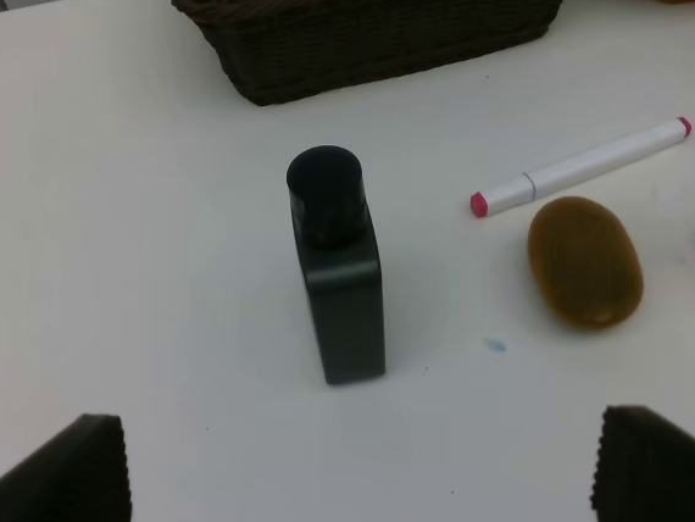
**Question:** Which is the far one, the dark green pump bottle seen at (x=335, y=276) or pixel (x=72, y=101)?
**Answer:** Pixel (x=72, y=101) is further.

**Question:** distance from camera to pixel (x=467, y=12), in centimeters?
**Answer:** Looks like 50.1 cm.

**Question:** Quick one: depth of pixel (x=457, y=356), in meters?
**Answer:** 0.412 m or so.

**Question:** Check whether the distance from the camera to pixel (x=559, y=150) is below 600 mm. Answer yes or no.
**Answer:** Yes.

